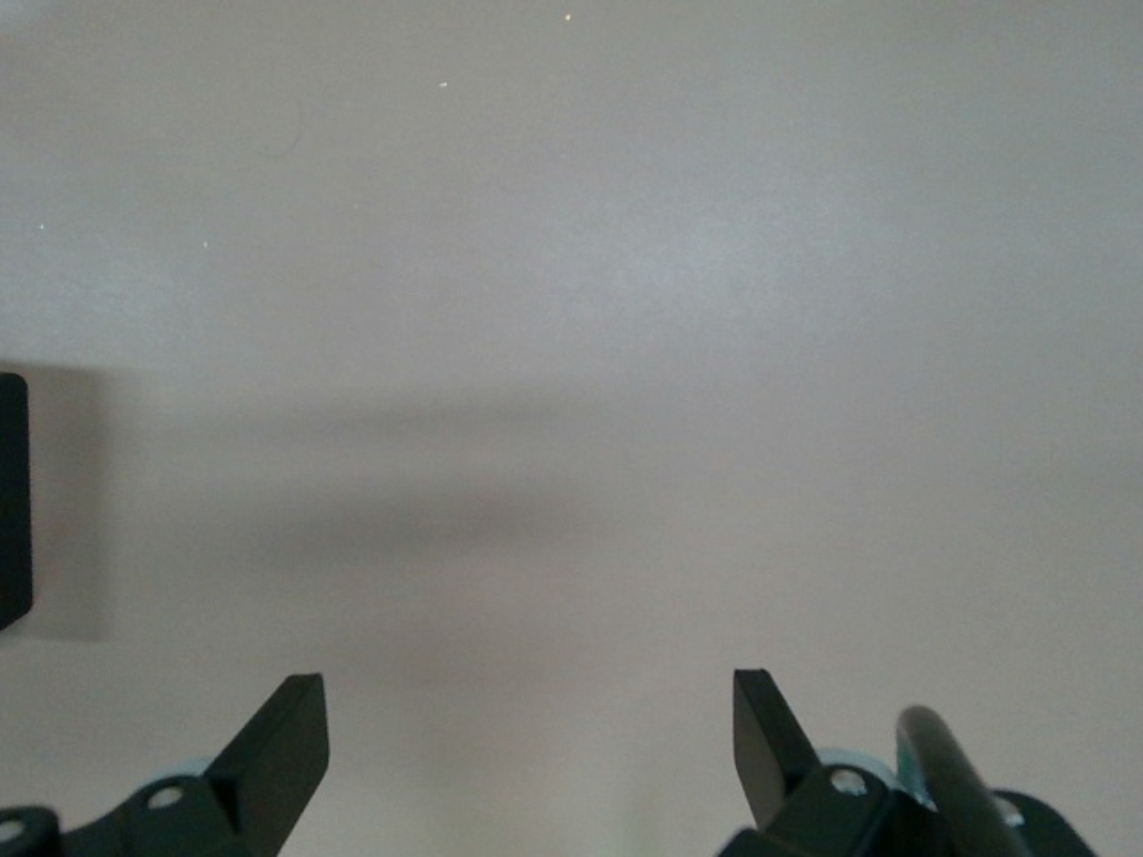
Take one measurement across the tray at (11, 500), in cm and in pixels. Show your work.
Actual size: about 22.6 cm
Edges: (16, 374), (16, 620)
Apparent size = 620 - 374 = 246 px
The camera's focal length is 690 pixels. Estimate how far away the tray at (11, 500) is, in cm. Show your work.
Depth = focal length * actual size / apparent size = 690 * 22.6 / 246 = 63.4 cm
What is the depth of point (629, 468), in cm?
61.1
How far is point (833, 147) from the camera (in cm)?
56.7
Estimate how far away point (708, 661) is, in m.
0.639
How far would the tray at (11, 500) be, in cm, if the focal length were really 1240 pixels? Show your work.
Depth = focal length * actual size / apparent size = 1240 * 22.6 / 246 = 113.9 cm
